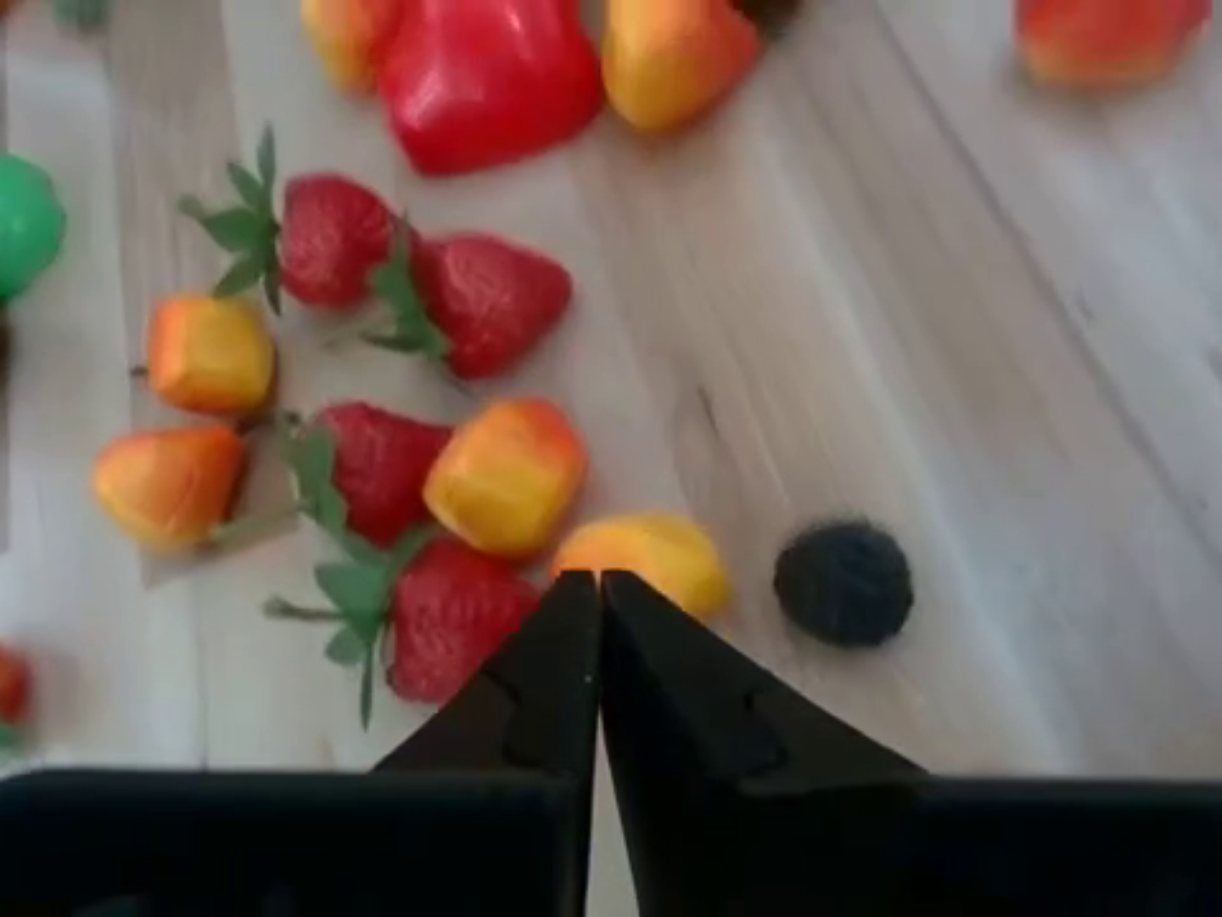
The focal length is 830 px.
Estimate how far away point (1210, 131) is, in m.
0.153
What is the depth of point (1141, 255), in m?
0.150
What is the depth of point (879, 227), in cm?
16.9
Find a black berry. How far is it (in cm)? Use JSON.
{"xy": [843, 584], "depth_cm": 13.4}
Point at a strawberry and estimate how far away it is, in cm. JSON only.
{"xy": [449, 620], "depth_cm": 15.0}
